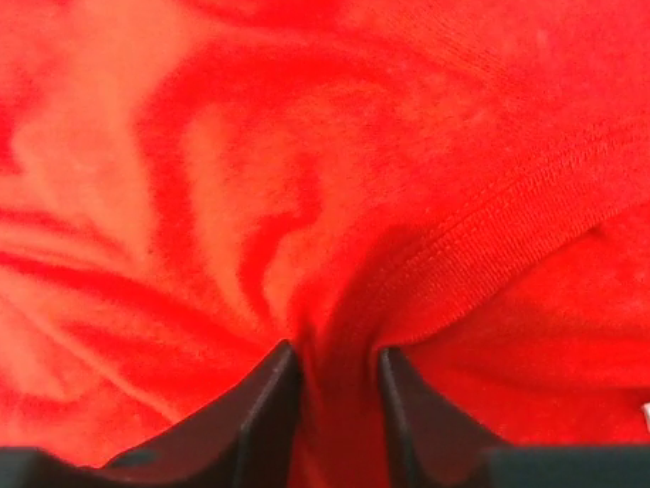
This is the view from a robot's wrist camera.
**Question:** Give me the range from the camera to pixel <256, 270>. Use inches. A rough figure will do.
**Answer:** About 6 in

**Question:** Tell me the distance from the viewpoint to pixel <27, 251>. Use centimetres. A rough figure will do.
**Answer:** About 17 cm

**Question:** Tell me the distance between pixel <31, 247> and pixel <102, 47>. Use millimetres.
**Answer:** About 62 mm

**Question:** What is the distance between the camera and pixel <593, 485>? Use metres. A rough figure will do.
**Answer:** About 0.03 m

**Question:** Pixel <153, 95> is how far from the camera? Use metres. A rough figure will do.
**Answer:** About 0.16 m

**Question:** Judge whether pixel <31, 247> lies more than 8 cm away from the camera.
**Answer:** Yes

